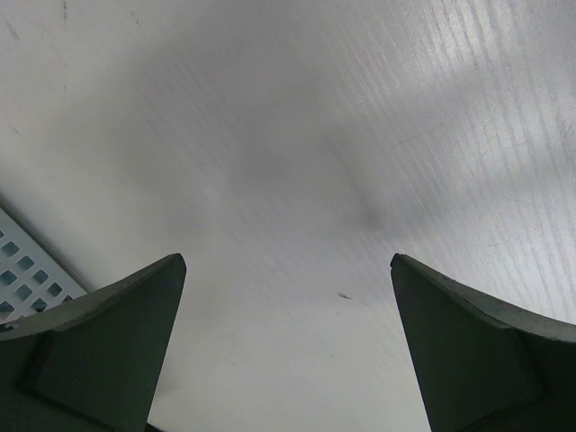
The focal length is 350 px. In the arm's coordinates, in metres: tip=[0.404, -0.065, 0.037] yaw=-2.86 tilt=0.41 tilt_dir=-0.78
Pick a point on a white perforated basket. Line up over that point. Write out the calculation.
White perforated basket: pixel (34, 283)
Going straight down, the gripper lands at: (297, 231)
Offset right in the picture: about -0.140 m
Offset up in the picture: about -0.035 m
Picture right, in the arm's axes = (cos(yaw), sin(yaw)) = (cos(-2.86), sin(-2.86)) = (-0.961, -0.278)
Picture up, in the arm's axes = (-sin(yaw), cos(yaw)) = (0.278, -0.961)
Move = offset right * picture right + offset up * picture up = -0.140 * (-0.961, -0.278) + (-0.035) * (0.278, -0.961) = (0.125, 0.073) m
New position = tip + move = (0.404, -0.065) + (0.125, 0.073) = (0.529, 0.008) m
Distance to move = sqrt(0.125^2 + 0.073^2) = 0.145 m
Lined up to begin with (within 0.02 m)? 0.145 >= 0.02, so no
